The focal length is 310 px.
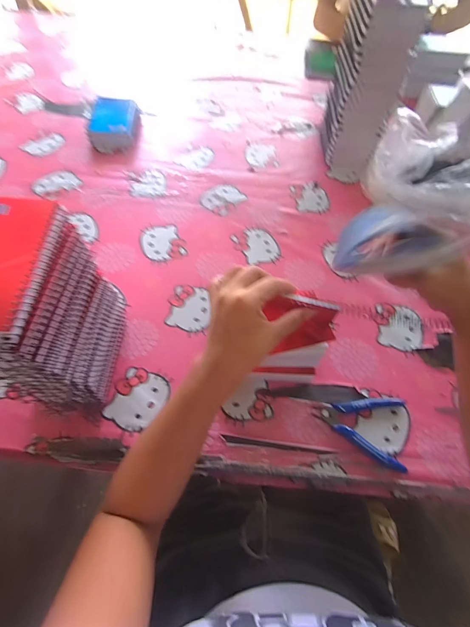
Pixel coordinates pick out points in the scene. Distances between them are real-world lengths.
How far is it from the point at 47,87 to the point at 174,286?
0.69 m

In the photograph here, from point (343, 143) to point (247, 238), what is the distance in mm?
283

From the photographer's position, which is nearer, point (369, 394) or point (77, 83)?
point (369, 394)

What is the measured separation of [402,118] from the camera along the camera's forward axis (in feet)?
2.02

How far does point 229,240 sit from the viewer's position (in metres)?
0.55

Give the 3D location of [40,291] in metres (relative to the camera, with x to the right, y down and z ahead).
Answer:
(-0.159, -0.018, 0.254)

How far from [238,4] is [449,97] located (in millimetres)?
1170

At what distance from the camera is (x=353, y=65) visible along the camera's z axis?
526 mm

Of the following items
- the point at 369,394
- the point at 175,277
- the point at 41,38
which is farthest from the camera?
the point at 41,38

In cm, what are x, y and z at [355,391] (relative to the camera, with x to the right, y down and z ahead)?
(16.5, 10.7, 42.7)

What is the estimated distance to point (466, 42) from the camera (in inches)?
60.66

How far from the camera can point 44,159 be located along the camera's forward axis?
64.8 cm

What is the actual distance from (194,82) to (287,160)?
0.38 metres

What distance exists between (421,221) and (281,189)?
10.45 inches

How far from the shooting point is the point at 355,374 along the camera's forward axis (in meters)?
0.44

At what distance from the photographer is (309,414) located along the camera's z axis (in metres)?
0.41

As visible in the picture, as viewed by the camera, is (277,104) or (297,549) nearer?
(297,549)

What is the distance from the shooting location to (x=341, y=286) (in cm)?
50.8

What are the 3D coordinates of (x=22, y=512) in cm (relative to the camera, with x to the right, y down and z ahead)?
(-84.8, 79.4, 124.8)

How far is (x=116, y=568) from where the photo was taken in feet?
0.85

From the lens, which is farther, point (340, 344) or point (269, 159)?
point (269, 159)

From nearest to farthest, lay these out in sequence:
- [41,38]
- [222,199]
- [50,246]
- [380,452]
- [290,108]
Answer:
1. [50,246]
2. [380,452]
3. [222,199]
4. [290,108]
5. [41,38]

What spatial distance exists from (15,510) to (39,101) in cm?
143.2
